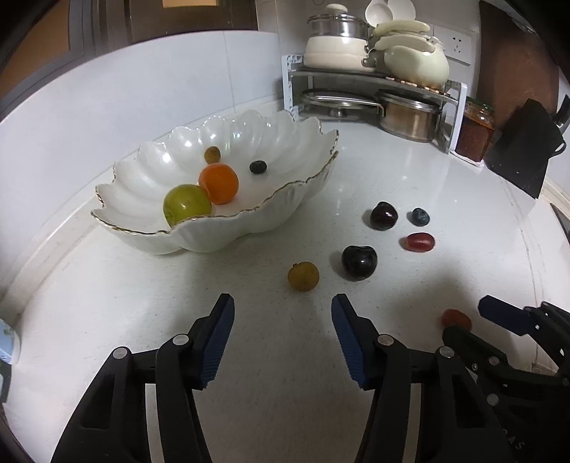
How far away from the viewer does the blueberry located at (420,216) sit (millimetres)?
Around 199 millimetres.
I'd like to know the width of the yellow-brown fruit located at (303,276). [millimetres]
Around 24 millimetres.
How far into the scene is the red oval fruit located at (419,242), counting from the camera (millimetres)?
Around 175 millimetres.
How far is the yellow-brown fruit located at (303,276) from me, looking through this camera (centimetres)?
Around 16 centimetres.
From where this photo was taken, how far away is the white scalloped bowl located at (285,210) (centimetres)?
Around 17 centimetres.
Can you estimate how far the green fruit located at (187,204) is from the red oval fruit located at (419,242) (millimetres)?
Around 213 millimetres.
